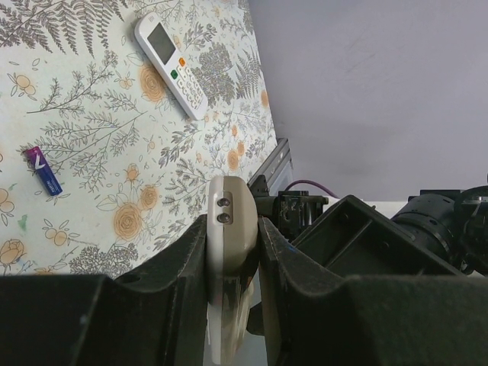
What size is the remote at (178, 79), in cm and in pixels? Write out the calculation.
Real span ≈ 14.4 cm
Edge pixels: (141, 18), (202, 117)
Apparent span = √((202 − 141)² + (117 − 18)²) = 116 px
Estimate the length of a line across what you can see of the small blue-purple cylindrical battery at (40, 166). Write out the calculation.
Real span ≈ 4.2 cm
Edge pixels: (31, 149), (56, 194)
Apparent span = √((56 − 31)² + (194 − 149)²) = 51 px
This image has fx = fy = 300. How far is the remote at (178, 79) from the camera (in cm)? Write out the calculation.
Depth = focal length × real span / apparent span = 300 × 14.4 / 116 = 37.2 cm
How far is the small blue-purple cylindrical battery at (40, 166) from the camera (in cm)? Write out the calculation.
Depth = focal length × real span / apparent span = 300 × 4.2 / 51 = 24.7 cm
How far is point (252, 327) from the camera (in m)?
0.20
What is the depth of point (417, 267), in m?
0.17
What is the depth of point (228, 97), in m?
0.54
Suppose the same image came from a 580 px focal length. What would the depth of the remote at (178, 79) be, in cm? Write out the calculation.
Depth = focal length × real span / apparent span = 580 × 14.4 / 116 = 72.0 cm
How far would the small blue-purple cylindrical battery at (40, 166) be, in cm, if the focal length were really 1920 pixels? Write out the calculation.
Depth = focal length × real span / apparent span = 1920 × 4.2 / 51 = 158.1 cm
